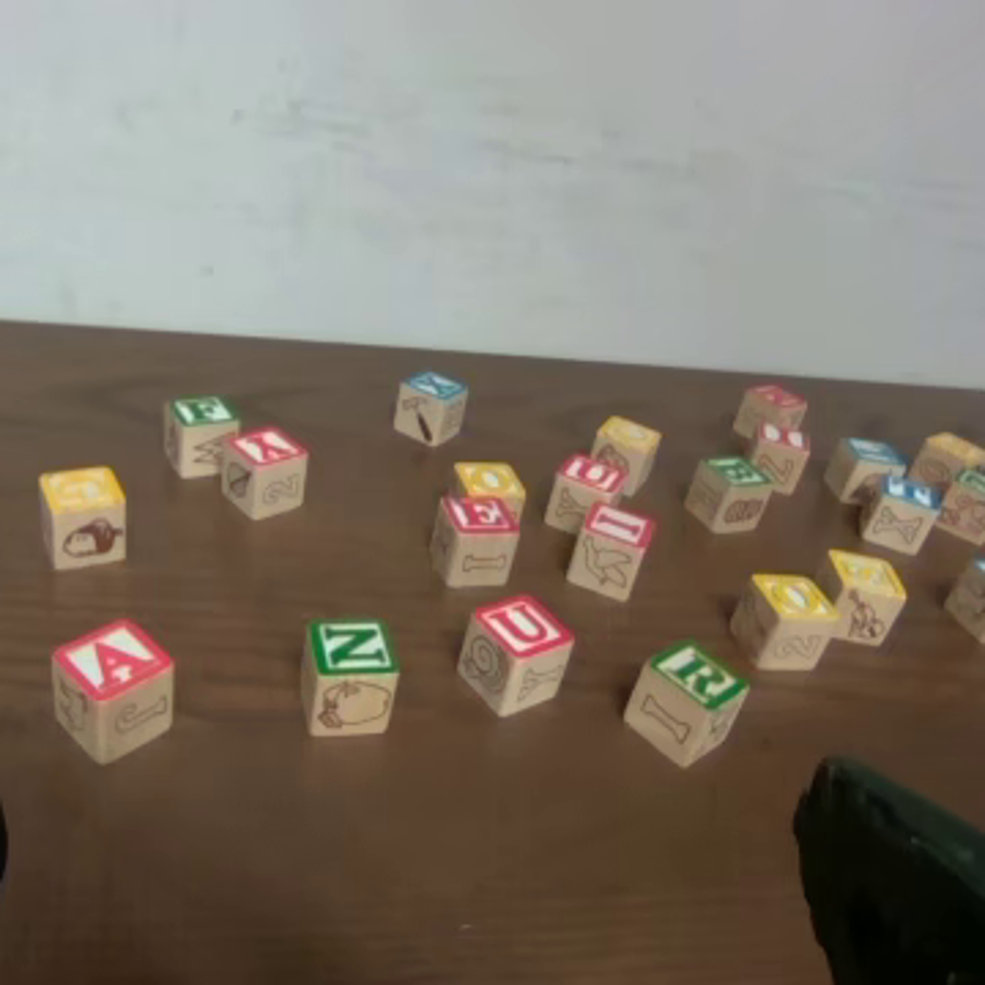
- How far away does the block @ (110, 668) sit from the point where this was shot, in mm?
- approximately 290 millimetres
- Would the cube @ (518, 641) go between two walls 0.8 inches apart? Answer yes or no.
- no
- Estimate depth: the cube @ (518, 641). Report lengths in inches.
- approximately 13.1 inches
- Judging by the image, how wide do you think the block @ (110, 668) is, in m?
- approximately 0.042 metres
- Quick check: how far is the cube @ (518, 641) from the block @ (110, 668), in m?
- approximately 0.145 metres
